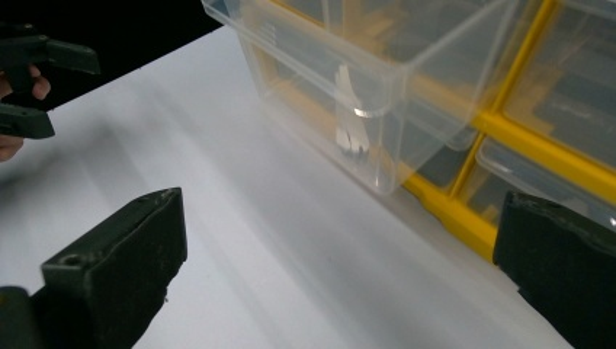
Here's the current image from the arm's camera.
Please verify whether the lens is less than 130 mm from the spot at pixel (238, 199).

no

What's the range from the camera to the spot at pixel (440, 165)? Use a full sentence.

The spot at pixel (440, 165) appears at a camera distance of 250 mm.

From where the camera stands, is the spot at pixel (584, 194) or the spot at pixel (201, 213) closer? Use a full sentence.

Of the spot at pixel (584, 194) and the spot at pixel (201, 213), the lower depth value goes to the spot at pixel (584, 194).

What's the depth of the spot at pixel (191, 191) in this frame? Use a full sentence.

Along the camera's viewing axis, the spot at pixel (191, 191) is 328 mm out.

